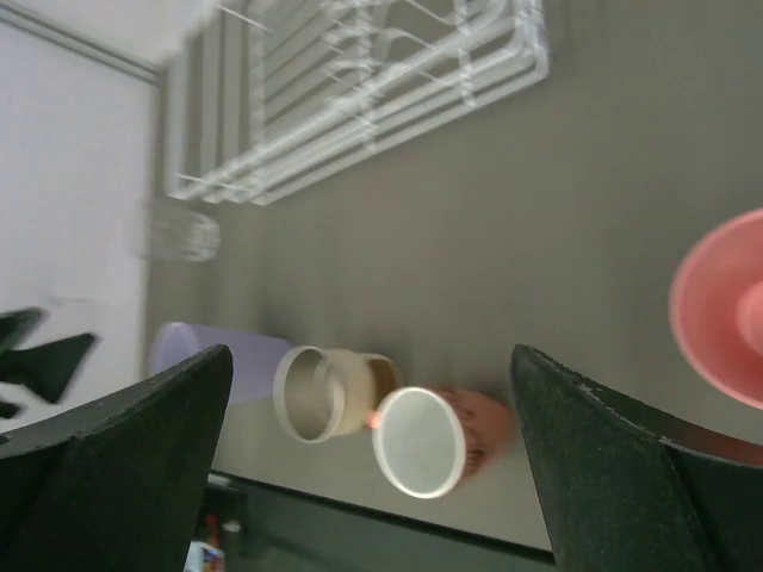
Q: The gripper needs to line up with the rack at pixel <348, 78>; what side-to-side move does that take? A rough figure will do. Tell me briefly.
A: Roughly 3 centimeters left for the rack at pixel <348, 78>.
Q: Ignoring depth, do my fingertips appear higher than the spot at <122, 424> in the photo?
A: Yes.
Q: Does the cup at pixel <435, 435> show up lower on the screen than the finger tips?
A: Yes.
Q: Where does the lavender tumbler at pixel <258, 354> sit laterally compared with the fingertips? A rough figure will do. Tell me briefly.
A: Looks like 12 centimeters left.
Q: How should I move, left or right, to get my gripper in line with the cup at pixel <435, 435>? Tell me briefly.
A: Confirmed: right.
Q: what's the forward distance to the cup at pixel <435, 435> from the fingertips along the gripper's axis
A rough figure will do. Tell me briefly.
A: The cup at pixel <435, 435> is 5 centimeters ahead.
